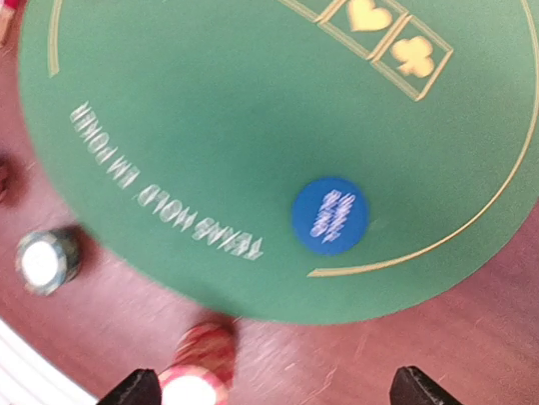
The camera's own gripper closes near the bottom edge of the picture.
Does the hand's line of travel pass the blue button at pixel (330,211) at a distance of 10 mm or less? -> No.
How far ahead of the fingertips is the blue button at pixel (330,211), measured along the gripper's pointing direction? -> ~133 mm.
